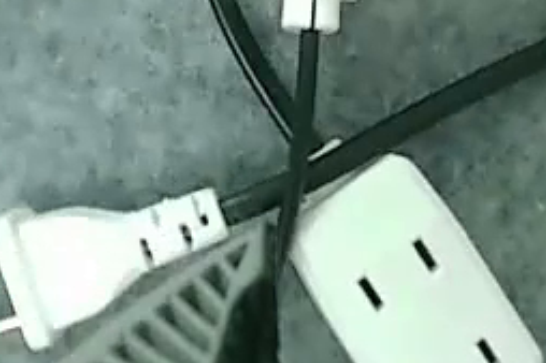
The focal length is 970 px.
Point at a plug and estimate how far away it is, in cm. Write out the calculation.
Pixel: (396, 278)
Opposite edges: (344, 346), (482, 258)
Apparent size = sqrt((482 - 344)**2 + (346 - 258)**2) = 164 px
Actual size ~ 2.7 cm
Distance from the camera = focal length * actual size / apparent size = 970 * 2.7 / 164 = 16.0 cm
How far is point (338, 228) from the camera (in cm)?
15.8
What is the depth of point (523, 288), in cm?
18.5
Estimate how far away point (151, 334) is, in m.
0.101
